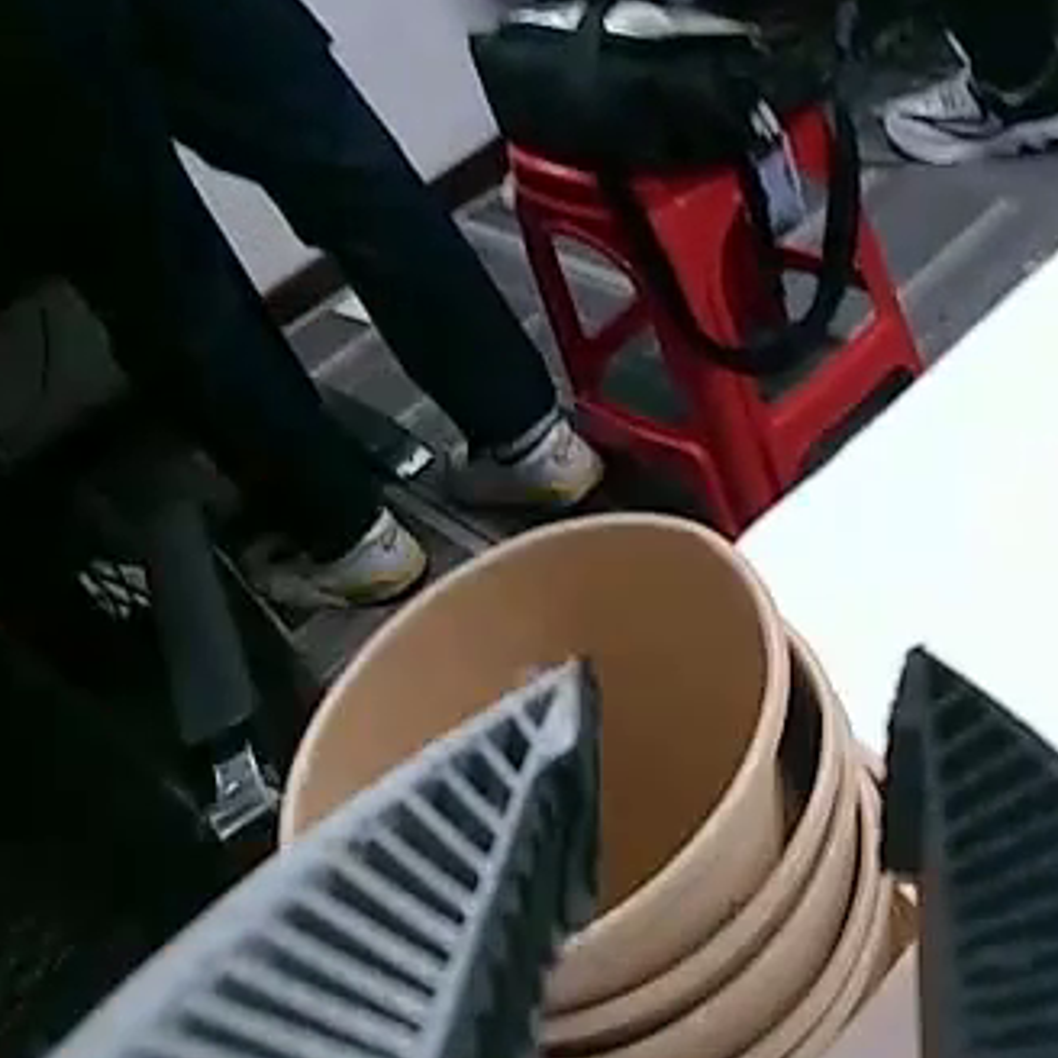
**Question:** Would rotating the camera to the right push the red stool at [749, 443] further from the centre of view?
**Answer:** no

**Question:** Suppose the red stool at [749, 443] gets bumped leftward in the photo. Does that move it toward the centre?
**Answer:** yes

